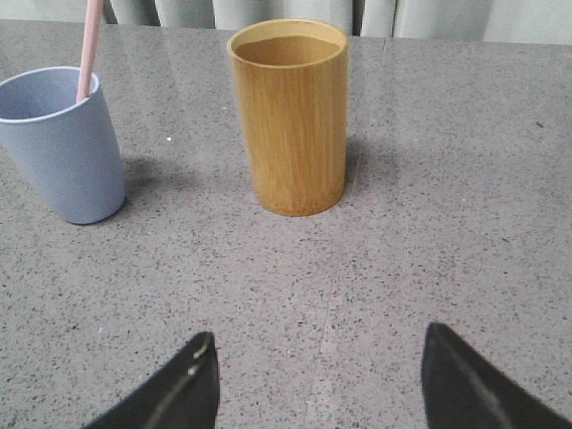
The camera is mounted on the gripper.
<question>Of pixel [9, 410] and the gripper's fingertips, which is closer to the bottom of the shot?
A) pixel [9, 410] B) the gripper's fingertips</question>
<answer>A</answer>
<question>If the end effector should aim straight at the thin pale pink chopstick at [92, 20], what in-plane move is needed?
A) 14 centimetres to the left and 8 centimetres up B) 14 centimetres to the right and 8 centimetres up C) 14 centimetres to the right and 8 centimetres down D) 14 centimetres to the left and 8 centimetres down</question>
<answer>A</answer>
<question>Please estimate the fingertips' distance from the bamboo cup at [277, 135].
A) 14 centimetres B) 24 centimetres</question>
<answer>B</answer>
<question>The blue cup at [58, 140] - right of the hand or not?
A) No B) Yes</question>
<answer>A</answer>
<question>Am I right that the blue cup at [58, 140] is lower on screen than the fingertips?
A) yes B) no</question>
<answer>B</answer>
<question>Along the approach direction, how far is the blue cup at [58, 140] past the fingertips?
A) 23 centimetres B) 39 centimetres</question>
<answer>A</answer>
